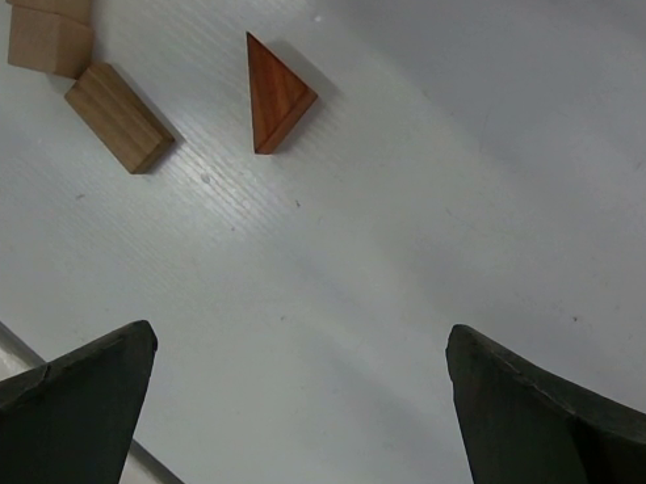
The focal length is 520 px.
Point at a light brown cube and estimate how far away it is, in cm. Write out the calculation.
Location: (47, 42)
Edges: (43, 70), (55, 14)
Size in the image = √((55 - 43)² + (70 - 14)²) = 57 px
Real size ≈ 3.0 cm
Depth = focal length · real size / size in the image = 520 · 3.0 / 57 = 27.4 cm
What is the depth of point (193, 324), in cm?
32.1
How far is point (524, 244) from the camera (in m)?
0.275
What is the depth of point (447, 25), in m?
0.261
